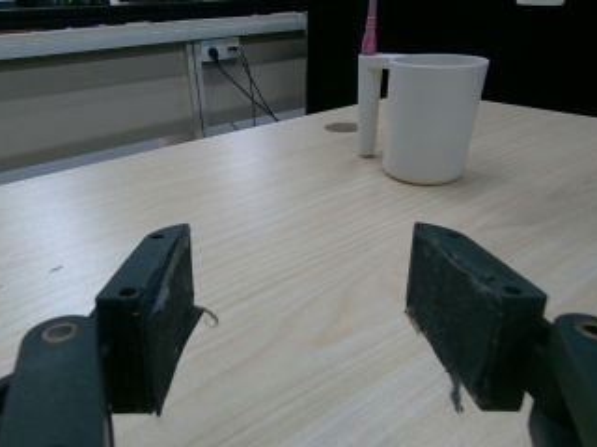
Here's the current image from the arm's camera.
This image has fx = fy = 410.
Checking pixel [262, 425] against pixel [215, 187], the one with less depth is pixel [262, 425].
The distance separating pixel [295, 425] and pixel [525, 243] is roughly 199 mm.
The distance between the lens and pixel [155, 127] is 1564 mm.
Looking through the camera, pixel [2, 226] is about 300 mm away.
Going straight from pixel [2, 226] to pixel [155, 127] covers 1362 mm.
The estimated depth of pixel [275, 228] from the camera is 293 mm.
